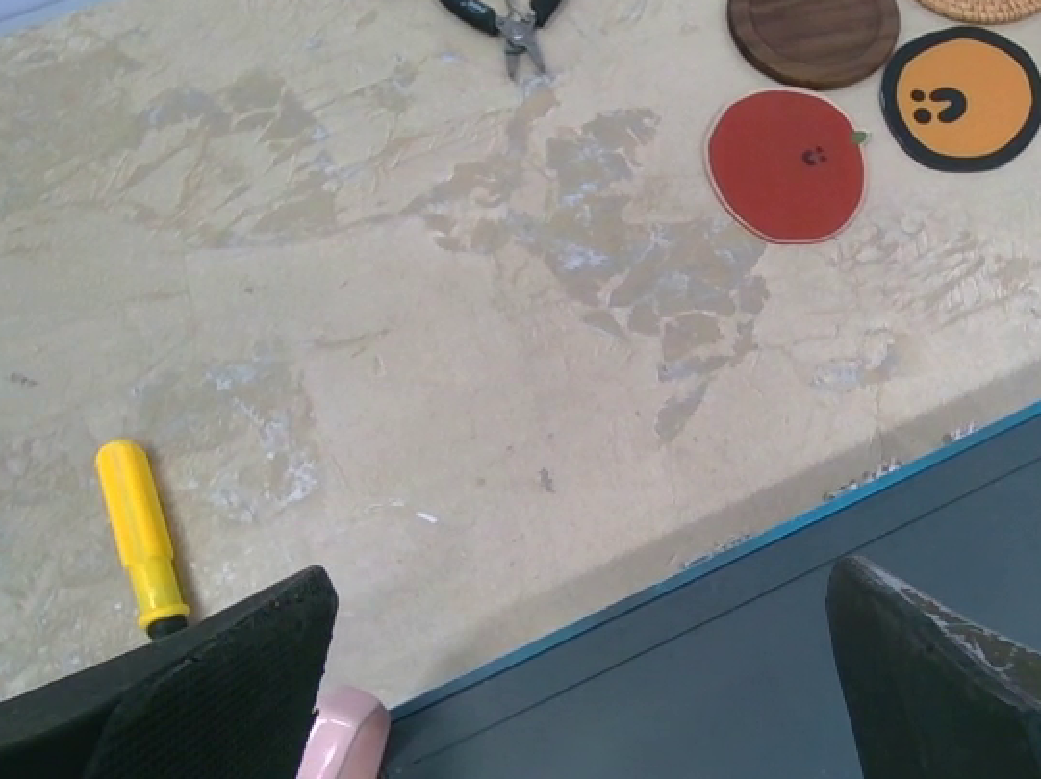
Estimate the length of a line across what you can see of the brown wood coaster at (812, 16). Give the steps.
Real size ≈ 8.8 cm
Edges: (730, 28), (897, 28)
Size in the image = 897 - 730 = 167 px
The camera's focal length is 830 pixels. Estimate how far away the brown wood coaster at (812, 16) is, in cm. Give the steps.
Depth = focal length × real size / size in the image = 830 × 8.8 / 167 = 43.7 cm
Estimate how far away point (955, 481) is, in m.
0.320
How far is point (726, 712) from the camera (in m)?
0.295
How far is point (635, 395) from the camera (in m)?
0.372
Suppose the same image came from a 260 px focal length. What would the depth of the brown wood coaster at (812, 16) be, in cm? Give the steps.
Depth = focal length × real size / size in the image = 260 × 8.8 / 167 = 13.7 cm
